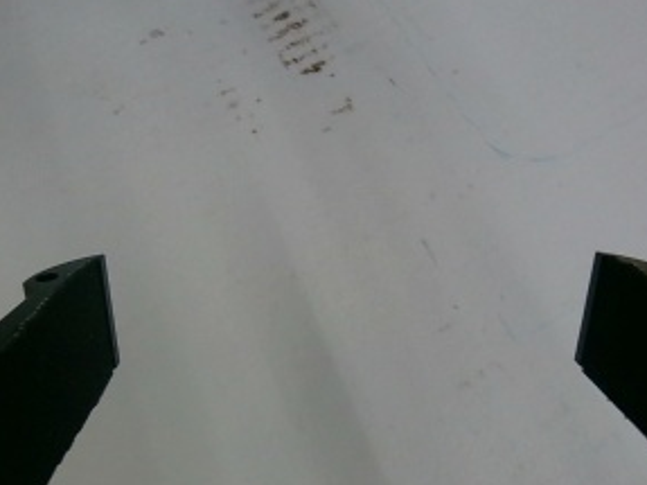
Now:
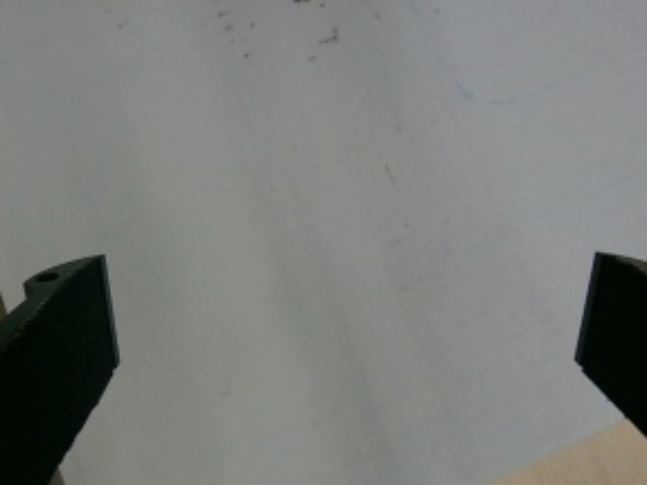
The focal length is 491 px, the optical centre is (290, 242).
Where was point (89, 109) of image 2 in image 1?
[81, 200]
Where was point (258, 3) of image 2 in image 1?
[263, 78]
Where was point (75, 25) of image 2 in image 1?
[67, 114]
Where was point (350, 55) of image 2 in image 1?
[368, 122]
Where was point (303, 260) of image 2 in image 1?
[337, 358]
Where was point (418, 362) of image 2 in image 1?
[495, 479]
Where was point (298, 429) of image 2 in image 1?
out of view
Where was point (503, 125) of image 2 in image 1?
[549, 184]
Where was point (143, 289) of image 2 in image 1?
[145, 409]
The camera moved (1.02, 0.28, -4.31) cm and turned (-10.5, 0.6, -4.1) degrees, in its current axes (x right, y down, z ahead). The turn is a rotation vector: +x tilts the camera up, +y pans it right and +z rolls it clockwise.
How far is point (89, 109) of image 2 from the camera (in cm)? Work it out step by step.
In image 1: (81, 200)
Lens distortion: small
With the camera's turn undone = (81, 200) rotated by (10.5, -0.6, 4.1) degrees = (74, 91)
Disparity in y = 91 - 109 = -18 px
Pixels from centre = 91 - 242 = -151 px
Depth = (focal length * move down - pixels from centre * move ahead) / disparity = (491 * 0.28 - (-151) * (-4.31)) / (-18) = (137.48 - 650.81) / (-18) = -513.33 / (-18) = 28.5 cm
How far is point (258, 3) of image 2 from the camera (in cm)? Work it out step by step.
In image 1: (263, 78)
Lens distortion: small
With the camera's turn undone = (263, 78) rotated by (10.5, -0.6, 4.1) degrees = (272, -32)
Disparity in y = -32 - 3 = -35 px
Pixels from centre = -32 - 242 = -274 px
Depth = (focal length * move down - pixels from centre * move ahead) / disparity = (491 * 0.28 - (-274) * (-4.31)) / (-35) = (137.48 - 1180.94) / (-35) = -1043.46 / (-35) = 29.8 cm
